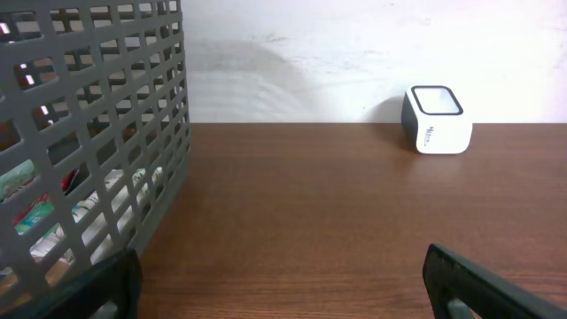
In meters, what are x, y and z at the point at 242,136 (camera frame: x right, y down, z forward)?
(-0.087, -0.050, 0.584)

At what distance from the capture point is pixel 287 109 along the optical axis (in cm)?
63.0

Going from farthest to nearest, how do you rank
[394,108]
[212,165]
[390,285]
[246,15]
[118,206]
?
[394,108] > [246,15] > [212,165] > [390,285] > [118,206]

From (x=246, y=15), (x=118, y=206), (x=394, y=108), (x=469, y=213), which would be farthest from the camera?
(x=394, y=108)

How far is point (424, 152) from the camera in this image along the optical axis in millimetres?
506

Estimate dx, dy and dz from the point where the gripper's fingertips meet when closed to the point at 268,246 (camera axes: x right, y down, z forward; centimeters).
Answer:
(-1.8, 6.5, 23.6)

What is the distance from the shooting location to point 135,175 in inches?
11.35

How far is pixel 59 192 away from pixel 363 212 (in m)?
0.321

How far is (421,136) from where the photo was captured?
49.1cm

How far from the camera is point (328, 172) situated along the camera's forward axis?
46.3 centimetres

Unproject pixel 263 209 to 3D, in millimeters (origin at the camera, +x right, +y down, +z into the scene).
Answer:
(-29, 65, 387)

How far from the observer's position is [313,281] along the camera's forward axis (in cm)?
29.1

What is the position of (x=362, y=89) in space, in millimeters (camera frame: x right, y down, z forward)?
(161, -148, 599)

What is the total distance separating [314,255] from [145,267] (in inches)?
7.22

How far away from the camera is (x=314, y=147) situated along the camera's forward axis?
53.6 cm

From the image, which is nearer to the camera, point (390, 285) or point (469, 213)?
point (390, 285)

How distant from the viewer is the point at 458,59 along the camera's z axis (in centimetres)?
55.9

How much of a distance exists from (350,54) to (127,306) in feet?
1.872

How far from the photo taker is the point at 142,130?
0.274 m

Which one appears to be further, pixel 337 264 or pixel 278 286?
pixel 337 264

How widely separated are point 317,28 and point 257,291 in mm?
473

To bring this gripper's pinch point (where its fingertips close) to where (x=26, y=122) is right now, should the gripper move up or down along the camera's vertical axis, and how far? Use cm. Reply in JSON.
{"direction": "up", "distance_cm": 5.3}

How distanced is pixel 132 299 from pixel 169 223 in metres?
0.292

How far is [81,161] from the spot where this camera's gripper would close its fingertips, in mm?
165

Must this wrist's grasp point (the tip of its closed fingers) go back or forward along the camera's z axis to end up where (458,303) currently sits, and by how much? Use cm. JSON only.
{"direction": "back", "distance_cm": 1.8}

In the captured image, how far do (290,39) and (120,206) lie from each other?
0.445 m
